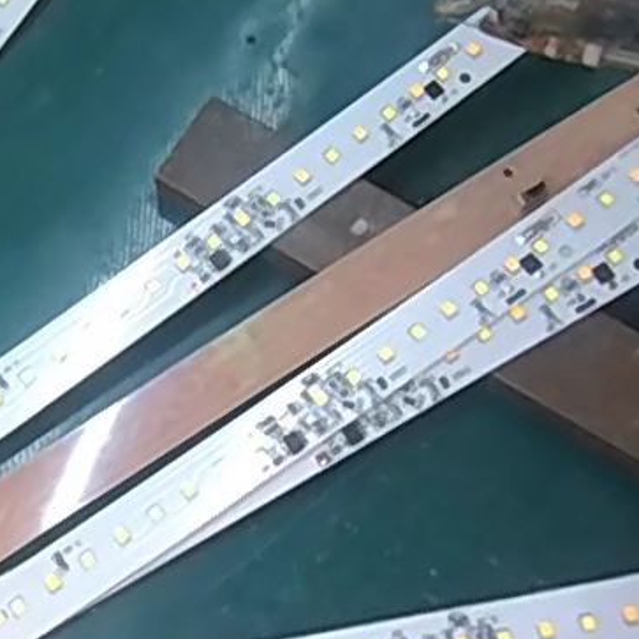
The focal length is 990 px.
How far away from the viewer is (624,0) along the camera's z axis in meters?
0.21

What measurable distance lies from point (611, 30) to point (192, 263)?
11.6 cm

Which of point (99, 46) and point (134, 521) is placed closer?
point (134, 521)

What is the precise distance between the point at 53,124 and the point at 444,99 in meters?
0.11

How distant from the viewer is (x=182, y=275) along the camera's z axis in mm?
260

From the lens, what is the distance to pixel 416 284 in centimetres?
26.1

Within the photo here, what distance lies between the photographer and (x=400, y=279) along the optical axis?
0.26 metres

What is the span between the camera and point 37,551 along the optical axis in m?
0.24

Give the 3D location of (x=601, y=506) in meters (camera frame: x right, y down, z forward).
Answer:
(0.072, 0.047, 0.270)

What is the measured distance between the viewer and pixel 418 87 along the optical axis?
0.27 m

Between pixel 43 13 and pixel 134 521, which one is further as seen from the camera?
pixel 43 13

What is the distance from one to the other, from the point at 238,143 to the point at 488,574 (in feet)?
0.43

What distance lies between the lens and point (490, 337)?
0.853ft

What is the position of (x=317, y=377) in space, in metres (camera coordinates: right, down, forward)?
(-0.001, 0.015, 0.257)

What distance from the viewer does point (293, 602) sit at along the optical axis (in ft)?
0.84

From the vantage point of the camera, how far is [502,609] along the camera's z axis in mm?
250

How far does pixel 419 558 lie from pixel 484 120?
0.13 meters

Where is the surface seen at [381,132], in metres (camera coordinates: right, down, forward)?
(0.017, -0.051, 0.272)

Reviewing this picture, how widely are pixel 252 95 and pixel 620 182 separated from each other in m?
0.11

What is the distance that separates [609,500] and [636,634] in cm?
3.5
